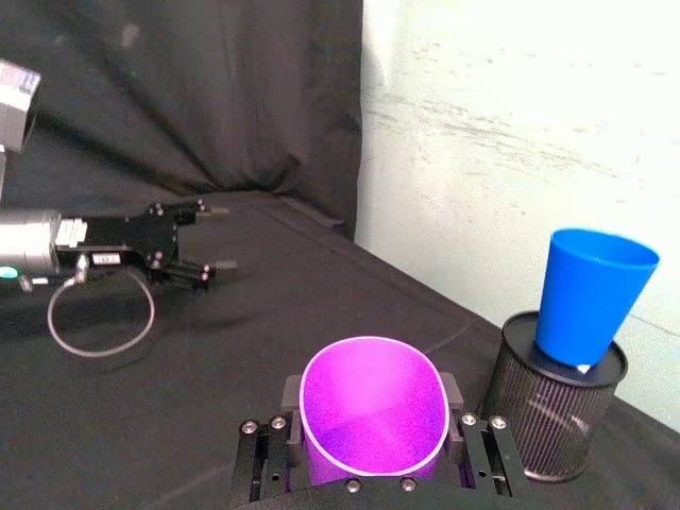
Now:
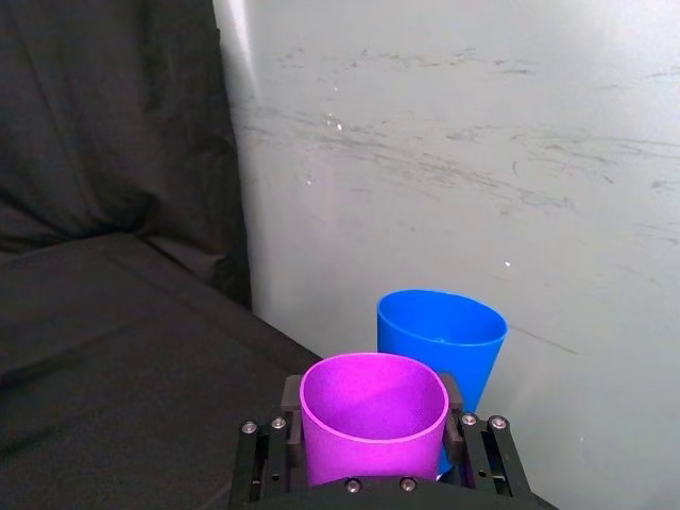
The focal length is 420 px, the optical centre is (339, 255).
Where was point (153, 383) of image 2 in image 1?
[319, 298]
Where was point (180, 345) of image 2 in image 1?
[333, 277]
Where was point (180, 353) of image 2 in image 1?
[334, 282]
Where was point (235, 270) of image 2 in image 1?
[346, 236]
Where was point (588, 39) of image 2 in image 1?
out of view
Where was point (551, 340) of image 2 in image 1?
[651, 320]
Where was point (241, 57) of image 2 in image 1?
[375, 49]
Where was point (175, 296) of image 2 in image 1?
[319, 243]
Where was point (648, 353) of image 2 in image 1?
out of view
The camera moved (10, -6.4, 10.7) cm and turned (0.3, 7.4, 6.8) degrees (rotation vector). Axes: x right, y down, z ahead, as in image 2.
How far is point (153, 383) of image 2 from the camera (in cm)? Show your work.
In image 1: (319, 298)
Lens distortion: small
Corrected for the turn = (319, 298) rotated by (-0.3, -7.4, -6.8) degrees = (270, 306)
Parallax in x = 270 − 153 = 117 px
Pixels from centre = 270 − 339 = -69 px
Depth = (focal length × move right − pixels from centre × move ahead) ÷ parallax = (420 × 10 − (-69) × 10.7) ÷ 117 = (4200 − (-738.3)) ÷ 117 = 4938.3 ÷ 117 = 42.2 cm
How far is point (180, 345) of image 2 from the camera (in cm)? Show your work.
In image 1: (333, 277)
Lens distortion: small
Corrected for the turn = (333, 277) rotated by (-0.3, -7.4, -6.8) degrees = (281, 283)
Parallax in x = 281 − 180 = 101 px
Pixels from centre = 281 − 339 = -58 px
Depth = (focal length × move right − pixels from centre × move ahead) ÷ parallax = (420 × 10 − (-58) × 10.7) ÷ 101 = (4200 − (-620.6)) ÷ 101 = 4820.6 ÷ 101 = 47.7 cm
